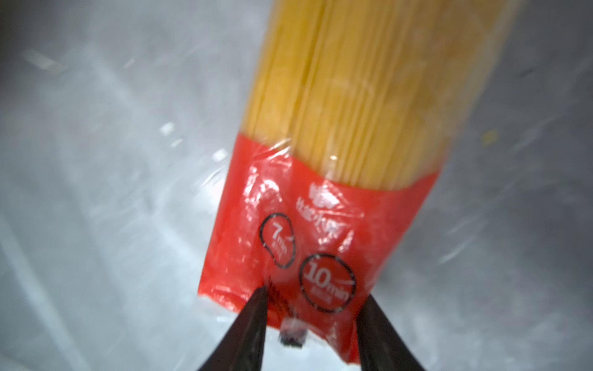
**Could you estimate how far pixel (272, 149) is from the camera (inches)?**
3.3 inches, roughly.

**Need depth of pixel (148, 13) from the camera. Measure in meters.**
It's about 0.089 meters away.

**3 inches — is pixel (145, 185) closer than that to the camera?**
No

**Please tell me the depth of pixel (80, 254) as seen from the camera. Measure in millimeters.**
114 millimeters, roughly.

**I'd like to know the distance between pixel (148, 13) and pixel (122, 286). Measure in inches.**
approx 5.2 inches

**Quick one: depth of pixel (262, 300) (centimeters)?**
Approximately 7.9 centimeters.

